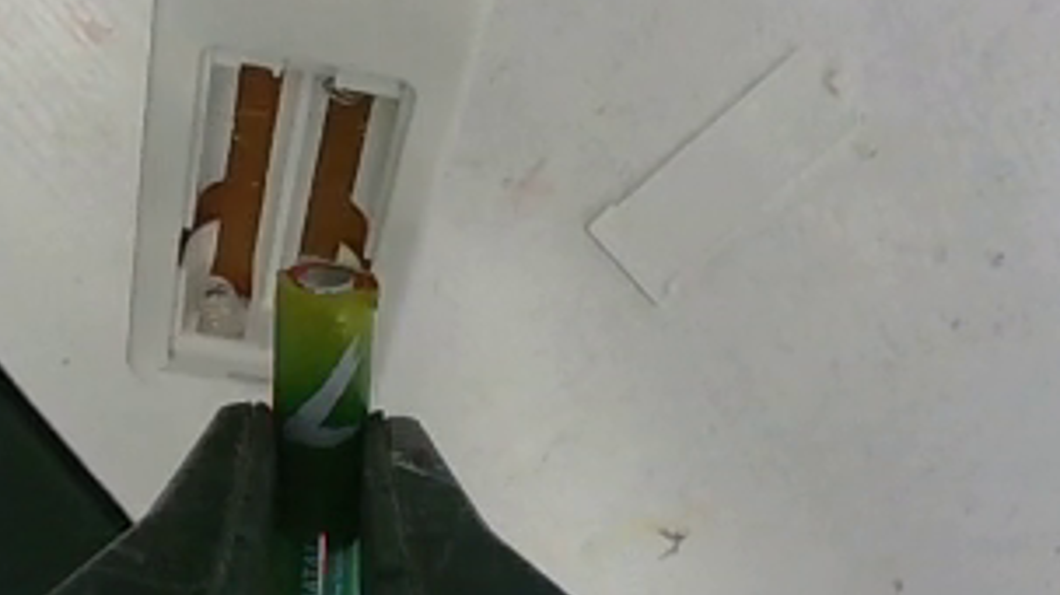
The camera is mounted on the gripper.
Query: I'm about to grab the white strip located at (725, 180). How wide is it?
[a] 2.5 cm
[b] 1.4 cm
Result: [a] 2.5 cm
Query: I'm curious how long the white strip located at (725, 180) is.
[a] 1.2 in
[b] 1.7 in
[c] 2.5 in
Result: [c] 2.5 in
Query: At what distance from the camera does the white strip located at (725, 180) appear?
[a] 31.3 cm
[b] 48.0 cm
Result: [a] 31.3 cm
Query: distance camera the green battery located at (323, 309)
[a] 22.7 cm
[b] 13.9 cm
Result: [b] 13.9 cm
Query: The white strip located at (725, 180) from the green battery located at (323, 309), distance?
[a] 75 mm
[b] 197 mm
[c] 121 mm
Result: [b] 197 mm
